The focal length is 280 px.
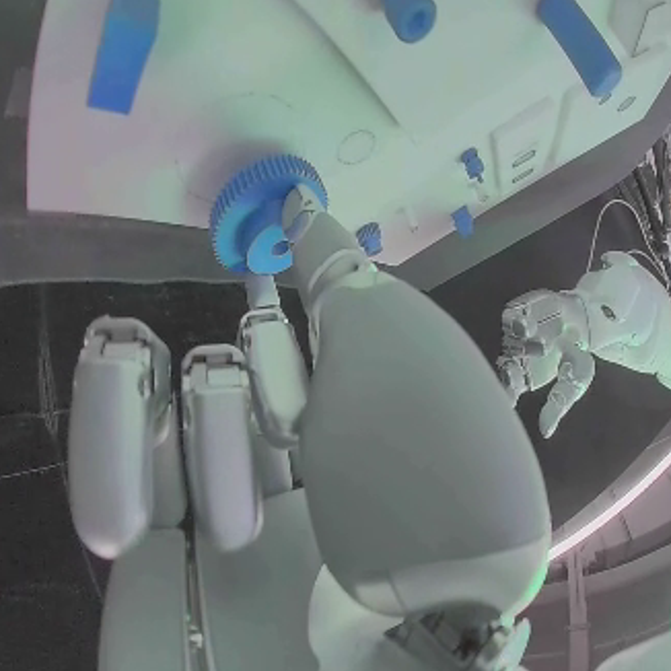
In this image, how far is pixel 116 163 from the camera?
0.278 feet

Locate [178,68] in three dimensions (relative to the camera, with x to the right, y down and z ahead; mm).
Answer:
(-53, -70, 66)

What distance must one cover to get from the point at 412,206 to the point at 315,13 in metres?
0.19

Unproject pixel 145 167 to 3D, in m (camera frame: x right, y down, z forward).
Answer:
(-0.083, -0.058, 0.095)

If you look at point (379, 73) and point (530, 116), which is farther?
point (530, 116)

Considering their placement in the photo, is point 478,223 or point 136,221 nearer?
point 136,221

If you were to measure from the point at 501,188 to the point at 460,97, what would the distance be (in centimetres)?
18.1

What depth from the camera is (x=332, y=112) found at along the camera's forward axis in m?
0.11

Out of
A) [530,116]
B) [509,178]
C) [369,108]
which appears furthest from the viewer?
[509,178]

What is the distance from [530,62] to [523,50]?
0.46 inches

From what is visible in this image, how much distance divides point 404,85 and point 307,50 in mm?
41

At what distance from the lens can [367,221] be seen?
0.23 meters

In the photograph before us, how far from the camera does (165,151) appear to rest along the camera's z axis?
0.307 feet

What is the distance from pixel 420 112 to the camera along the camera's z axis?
0.363 feet

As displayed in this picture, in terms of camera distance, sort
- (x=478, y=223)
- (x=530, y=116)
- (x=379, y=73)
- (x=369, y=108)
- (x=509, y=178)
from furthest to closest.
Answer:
1. (x=478, y=223)
2. (x=509, y=178)
3. (x=530, y=116)
4. (x=369, y=108)
5. (x=379, y=73)

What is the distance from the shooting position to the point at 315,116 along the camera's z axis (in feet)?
0.36

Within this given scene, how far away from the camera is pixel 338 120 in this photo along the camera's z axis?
0.386 feet

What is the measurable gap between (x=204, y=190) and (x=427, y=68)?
0.12 meters

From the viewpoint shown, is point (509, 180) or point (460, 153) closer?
point (460, 153)

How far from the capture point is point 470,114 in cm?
13.7

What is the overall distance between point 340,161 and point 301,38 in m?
0.07

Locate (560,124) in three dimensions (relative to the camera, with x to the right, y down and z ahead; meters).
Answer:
(0.188, -0.139, 0.158)

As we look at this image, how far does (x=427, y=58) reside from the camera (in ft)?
0.27
